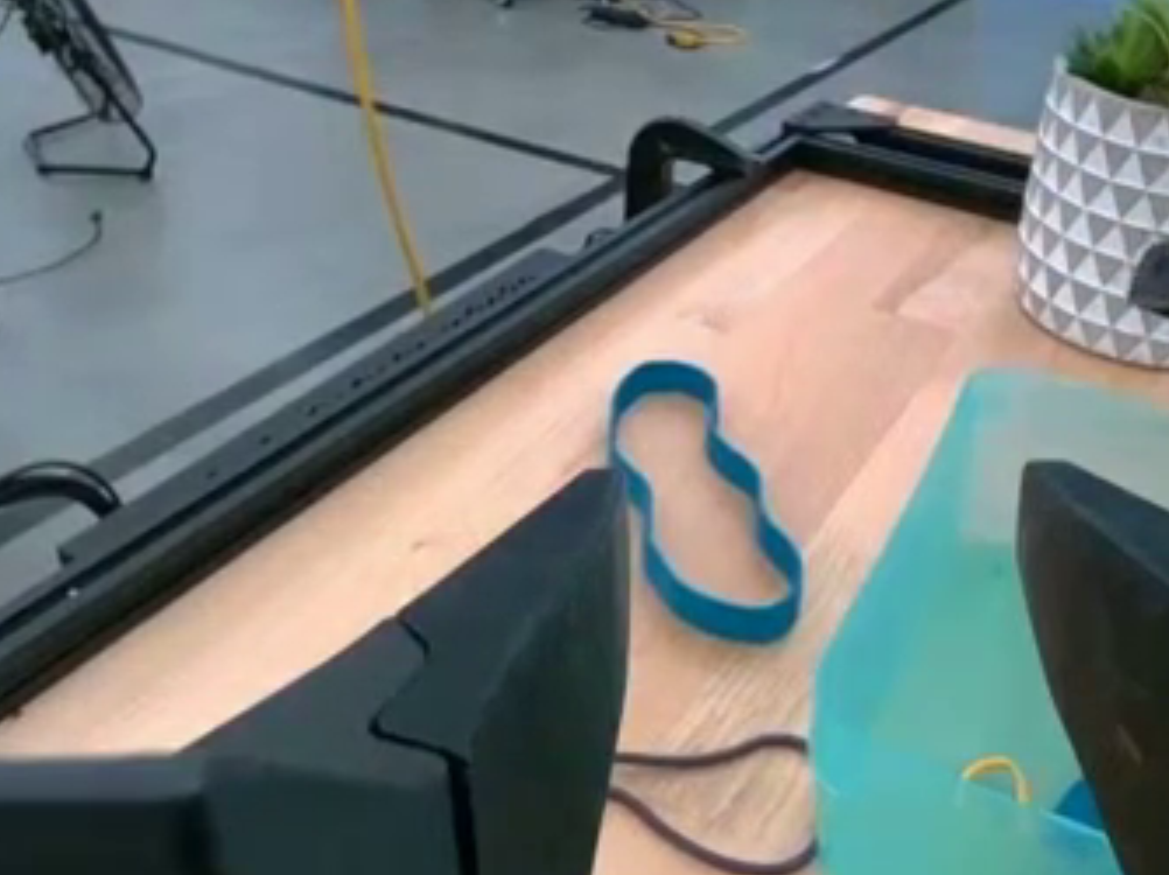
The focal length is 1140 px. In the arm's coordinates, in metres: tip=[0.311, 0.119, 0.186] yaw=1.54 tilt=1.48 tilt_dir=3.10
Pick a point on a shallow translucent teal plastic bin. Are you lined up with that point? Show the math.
Shallow translucent teal plastic bin: at (932, 698)
Where the gripper would land if lowered vertically: below the picture
Error right in the picture ≈ 0.074 m
Error up in the picture ≈ 0.170 m
Picture right, in the arm's axes = (cos(yaw), sin(yaw)) = (cos(1.54), sin(1.54)) = (0.031, 1.000)
Picture up, in the arm's axes = (-sin(yaw), cos(yaw)) = (-1.000, 0.031)
Move = error right · picture right + error up · picture up = 0.074 · (0.031, 1.000) + 0.170 · (-1.000, 0.031) = (-0.168, 0.079) m
Target = tip + move = (0.311, 0.119) + (-0.168, 0.079) = (0.143, 0.198) m
Distance to move = √((-0.168)² + 0.079²) = 0.186 m
Lined up (within 0.02 m)? 0.186 ≥ 0.02, so no
